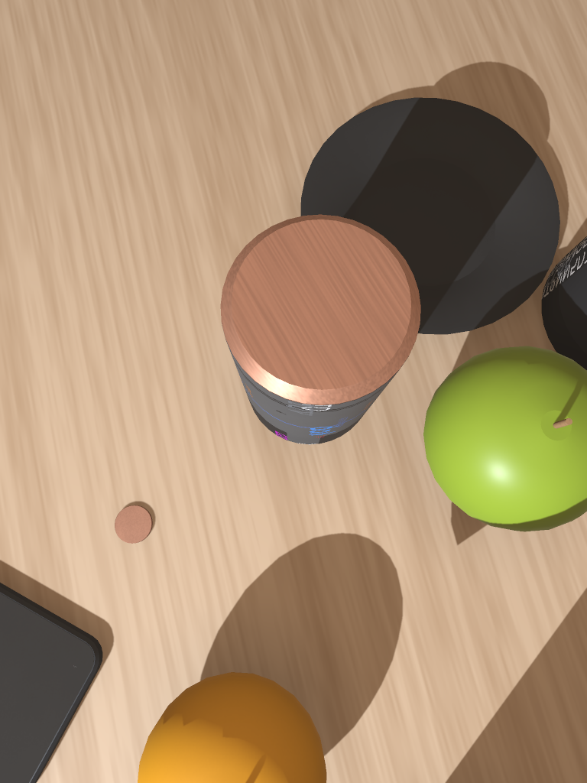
What's the front-to-back distance from the can at (318, 323) to the coin at (133, 524), relative to the camera? Round it. Spell it out.
ten centimetres
What's the front-to-back distance from point (500, 404) to the plate at (444, 204), relative to the camera? Round it. Spell it out.
nine centimetres
What depth would a depth sensor at the camera report for point (356, 119)? Round it. Spell it out.
thirty-two centimetres
How far does the camera sit from point (455, 365)? Round it. Spell it out.
thirty centimetres
